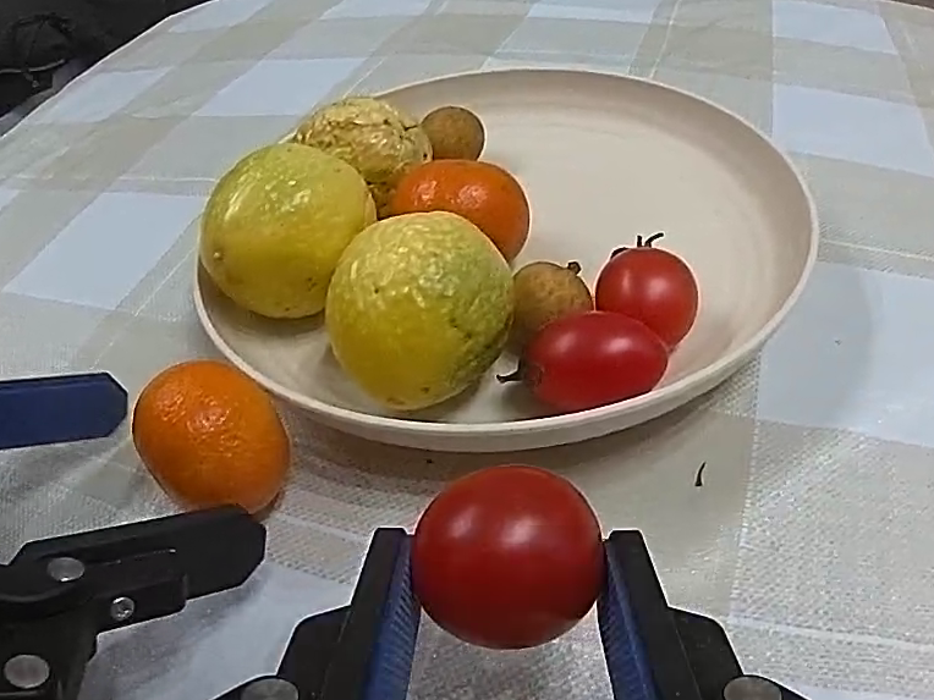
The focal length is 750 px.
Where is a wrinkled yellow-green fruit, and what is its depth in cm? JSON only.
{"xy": [419, 292], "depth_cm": 18.1}
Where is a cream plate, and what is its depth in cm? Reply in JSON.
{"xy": [616, 159], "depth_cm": 29.1}
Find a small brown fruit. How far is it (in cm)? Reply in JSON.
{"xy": [454, 132], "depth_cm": 28.3}
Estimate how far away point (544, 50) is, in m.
0.394
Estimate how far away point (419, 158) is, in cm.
25.9
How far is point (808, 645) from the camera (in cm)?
15.5
